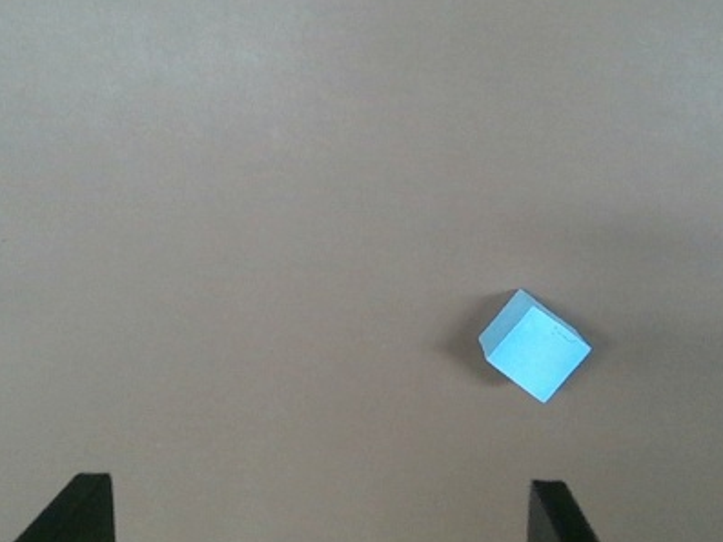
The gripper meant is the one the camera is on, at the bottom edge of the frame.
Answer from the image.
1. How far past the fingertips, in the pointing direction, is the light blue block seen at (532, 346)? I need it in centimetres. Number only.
40.0
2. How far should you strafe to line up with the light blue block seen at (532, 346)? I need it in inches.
right by 5.6
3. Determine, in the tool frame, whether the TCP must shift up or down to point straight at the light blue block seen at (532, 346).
down
